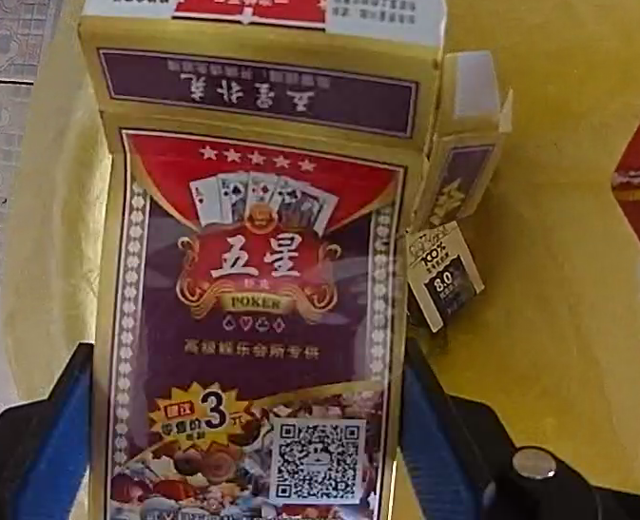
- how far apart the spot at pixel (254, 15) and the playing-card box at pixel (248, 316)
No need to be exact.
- That's roughly 5 centimeters.
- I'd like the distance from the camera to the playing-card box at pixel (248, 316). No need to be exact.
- It's 10 centimeters away.
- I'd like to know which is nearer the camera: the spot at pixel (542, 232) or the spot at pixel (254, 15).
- Pretty sure it's the spot at pixel (254, 15).
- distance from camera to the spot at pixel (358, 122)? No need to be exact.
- Around 9 centimeters.
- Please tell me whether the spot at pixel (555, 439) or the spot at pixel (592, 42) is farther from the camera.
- The spot at pixel (555, 439) is the farther one.
